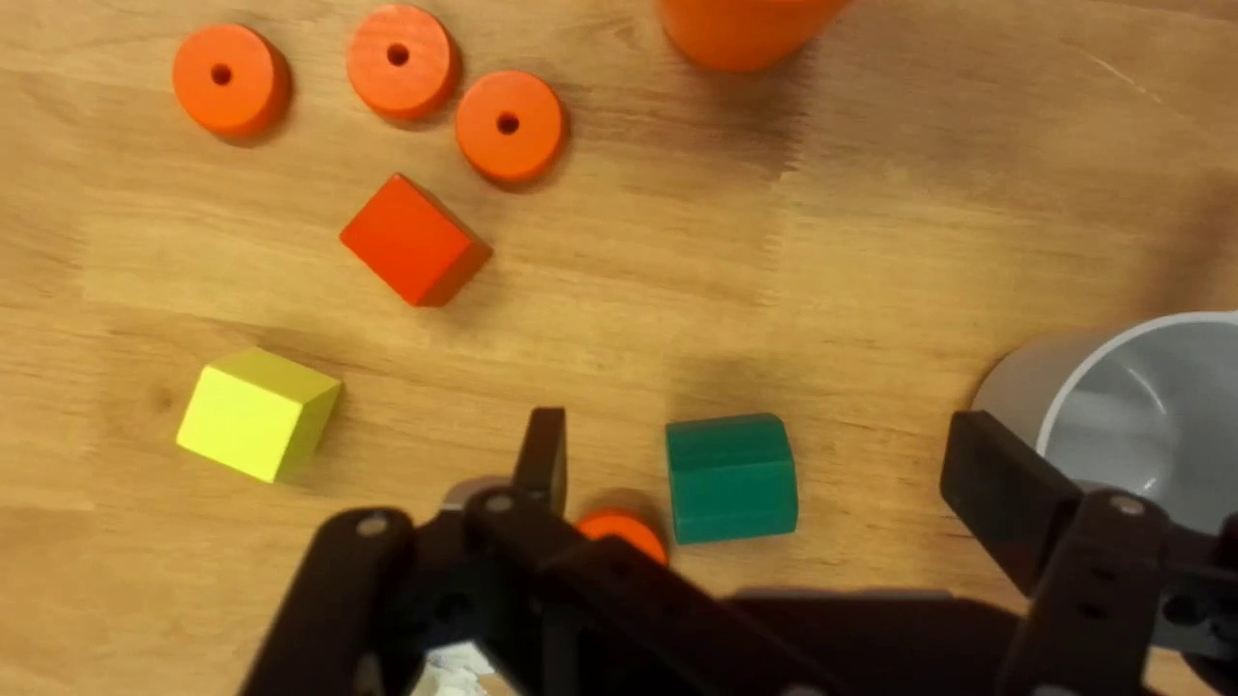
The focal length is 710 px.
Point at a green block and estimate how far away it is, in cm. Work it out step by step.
Pixel: (731, 478)
Edges: (669, 485), (795, 471)
Span in pixels = √((795 - 669)² + (485 - 471)²) = 127 px
Real span ≈ 3.8 cm
Distance = focal length × real span / span in pixels = 710 × 3.8 / 127 = 21.2 cm
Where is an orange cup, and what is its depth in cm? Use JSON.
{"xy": [745, 29], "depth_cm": 19.0}
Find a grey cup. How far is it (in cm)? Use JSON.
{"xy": [1111, 417], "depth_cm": 24.7}
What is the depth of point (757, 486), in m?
0.216
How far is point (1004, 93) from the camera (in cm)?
24.6
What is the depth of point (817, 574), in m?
0.255
